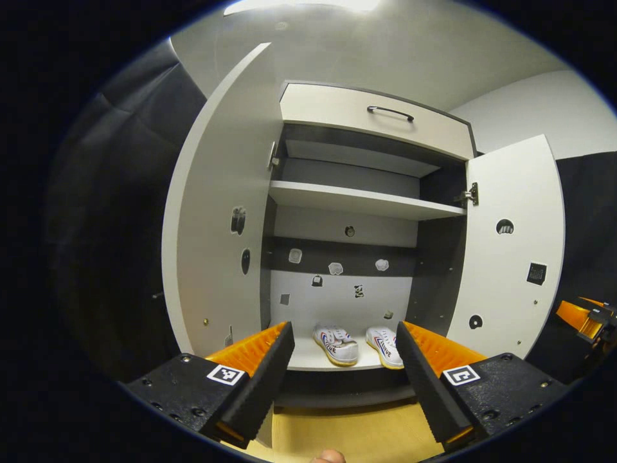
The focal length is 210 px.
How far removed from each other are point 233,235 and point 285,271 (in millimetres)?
349

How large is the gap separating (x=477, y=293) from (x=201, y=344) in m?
0.464

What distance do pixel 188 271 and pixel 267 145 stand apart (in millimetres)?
262

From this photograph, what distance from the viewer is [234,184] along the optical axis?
0.692 ft

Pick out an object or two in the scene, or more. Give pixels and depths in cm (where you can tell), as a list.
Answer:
- floor [346, 438]
- dark handle [390, 112]: 36.2 cm
- open shoe cabinet [360, 203]: 41.3 cm

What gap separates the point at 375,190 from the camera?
570 mm

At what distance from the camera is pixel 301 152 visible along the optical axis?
0.519 metres

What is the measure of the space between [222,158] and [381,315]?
2.091 ft

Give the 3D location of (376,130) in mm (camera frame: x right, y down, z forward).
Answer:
(129, -236, 358)

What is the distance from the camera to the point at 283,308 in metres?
0.560

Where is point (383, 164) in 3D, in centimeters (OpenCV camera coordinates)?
(20.4, -21.5, 52.2)

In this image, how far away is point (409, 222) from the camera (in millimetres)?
573

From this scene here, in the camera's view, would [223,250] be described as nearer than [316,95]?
Yes

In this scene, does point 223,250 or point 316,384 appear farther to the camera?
point 316,384

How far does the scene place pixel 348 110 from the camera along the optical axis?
0.362 metres

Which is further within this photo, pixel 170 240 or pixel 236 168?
pixel 236 168

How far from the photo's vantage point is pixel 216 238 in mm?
185

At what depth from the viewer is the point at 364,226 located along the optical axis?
0.569 m
